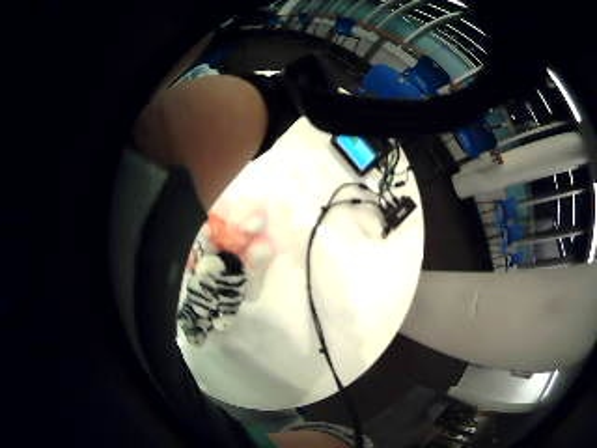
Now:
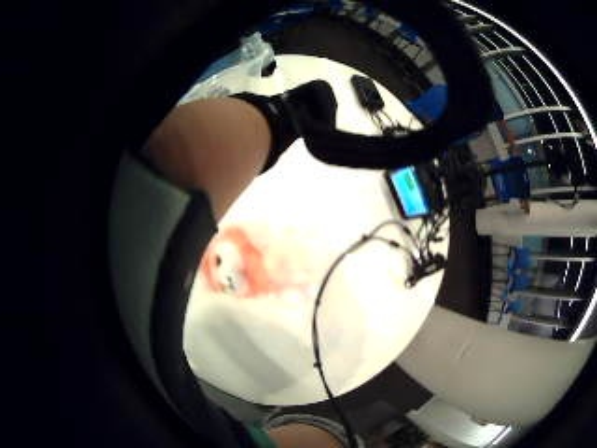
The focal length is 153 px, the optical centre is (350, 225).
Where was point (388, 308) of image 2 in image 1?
[375, 267]
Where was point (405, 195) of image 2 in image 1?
[353, 151]
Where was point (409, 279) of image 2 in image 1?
[385, 230]
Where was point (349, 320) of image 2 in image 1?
[336, 285]
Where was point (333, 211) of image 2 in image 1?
[292, 184]
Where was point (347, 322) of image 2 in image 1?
[335, 287]
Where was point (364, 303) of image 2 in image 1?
[346, 264]
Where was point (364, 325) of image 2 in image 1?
[355, 289]
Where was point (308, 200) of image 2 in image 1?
[269, 180]
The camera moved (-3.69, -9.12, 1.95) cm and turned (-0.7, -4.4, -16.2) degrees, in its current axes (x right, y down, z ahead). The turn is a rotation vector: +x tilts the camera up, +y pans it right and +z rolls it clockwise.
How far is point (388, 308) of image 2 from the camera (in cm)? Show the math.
Same point in image 1: (375, 267)
Lens distortion: too large to triangulate
Depth by eye ~ 33.0 cm
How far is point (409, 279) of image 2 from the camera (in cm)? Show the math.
Same point in image 1: (385, 230)
Lens distortion: too large to triangulate
Depth by eye ~ 34.6 cm
